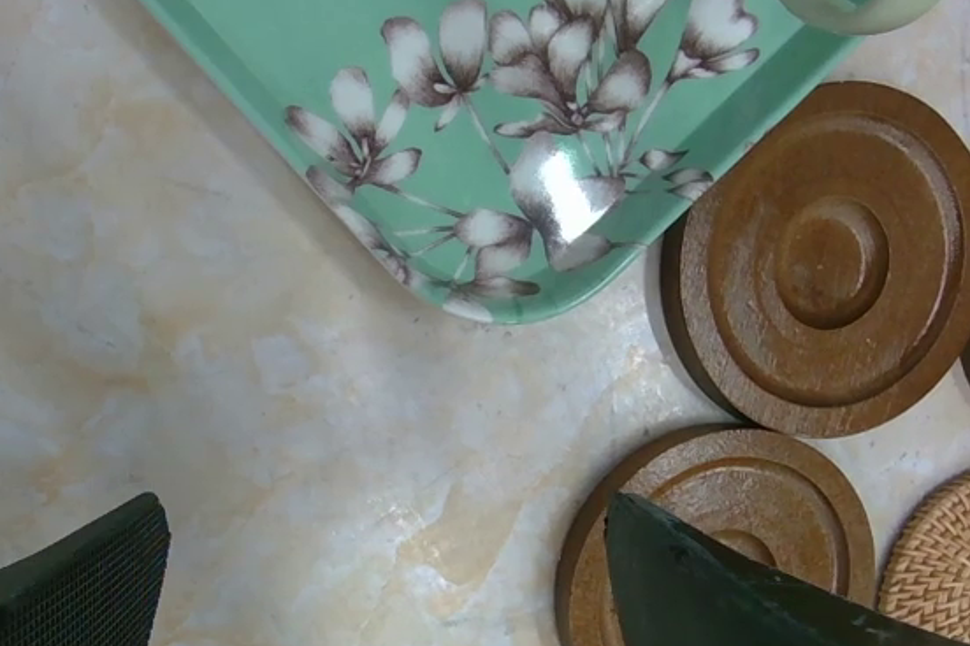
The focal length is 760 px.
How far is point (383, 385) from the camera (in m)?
0.228
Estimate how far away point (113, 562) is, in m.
0.119
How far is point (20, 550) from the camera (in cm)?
21.8
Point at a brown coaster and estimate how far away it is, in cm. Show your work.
Location: (830, 250)
Edge pixels: (713, 396), (963, 146)
Size in pixels = √((963 − 713)² + (396 − 146)²) = 354 px
Real size ≈ 11.1 cm
Distance from the camera = focal length × real size ÷ size in pixels = 760 × 11.1 ÷ 354 = 23.8 cm
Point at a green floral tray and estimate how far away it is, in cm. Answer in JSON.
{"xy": [510, 127], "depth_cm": 21.8}
